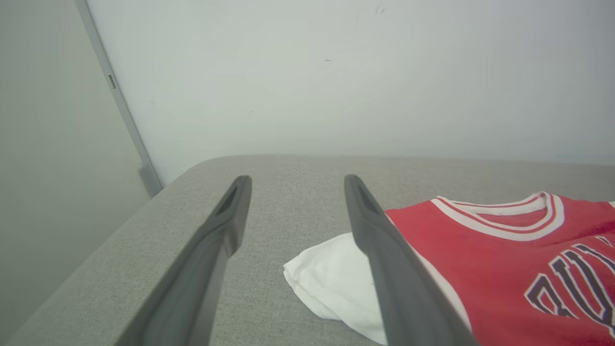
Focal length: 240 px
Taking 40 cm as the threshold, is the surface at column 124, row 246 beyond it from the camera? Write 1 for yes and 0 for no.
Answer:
0
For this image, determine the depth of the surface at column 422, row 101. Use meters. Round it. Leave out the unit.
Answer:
0.53
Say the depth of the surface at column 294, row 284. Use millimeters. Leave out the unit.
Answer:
228
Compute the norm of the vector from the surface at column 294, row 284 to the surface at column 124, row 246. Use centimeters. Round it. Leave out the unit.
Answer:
24
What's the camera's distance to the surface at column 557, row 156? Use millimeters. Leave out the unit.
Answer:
533
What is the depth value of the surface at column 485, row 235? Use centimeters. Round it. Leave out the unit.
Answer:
25
